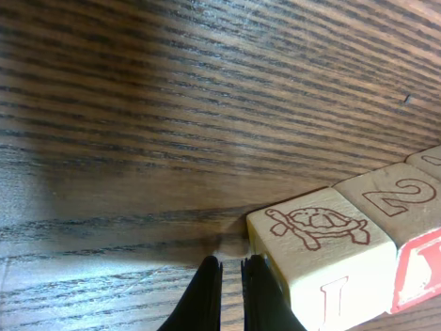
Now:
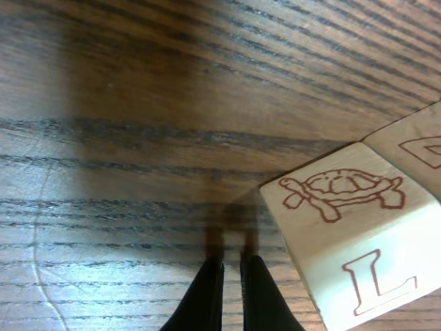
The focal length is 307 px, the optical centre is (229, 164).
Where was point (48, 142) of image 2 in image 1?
[4, 244]
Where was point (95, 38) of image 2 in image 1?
[35, 158]
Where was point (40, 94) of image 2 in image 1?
out of view
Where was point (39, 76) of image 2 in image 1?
out of view
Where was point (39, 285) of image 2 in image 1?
out of view
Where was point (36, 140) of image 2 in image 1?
out of view
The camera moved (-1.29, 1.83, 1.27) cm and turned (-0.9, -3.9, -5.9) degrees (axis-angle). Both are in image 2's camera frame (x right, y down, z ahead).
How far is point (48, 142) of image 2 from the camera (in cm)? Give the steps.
In image 1: (4, 244)
Lens distortion: small
Corrected for the turn = (4, 244) rotated by (0.9, 3.9, 5.9) degrees = (29, 214)
Disparity in y = 214 − 142 = 72 px
Pixels from centre = 214 − 164 = 50 px
Depth = (focal length × move down − pixels from centre × move ahead) / disparity = (307 × 1.83 − 50 × 1.27) / 72 = (561.81 − 63.5) / 72 = 498.31 / 72 = 6.9 cm
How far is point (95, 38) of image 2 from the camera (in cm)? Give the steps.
In image 1: (35, 158)
Lens distortion: small
Corrected for the turn = (35, 158) rotated by (0.9, 3.9, 5.9) degrees = (65, 135)
Disparity in y = 135 − 38 = 97 px
Pixels from centre = 135 − 164 = -29 px
Depth = (focal length × move down − pixels from centre × move ahead) / disparity = (307 × 1.83 − (-29) × 1.27) / 97 = (561.81 − (-36.83)) / 97 = 598.64 / 97 = 6.2 cm
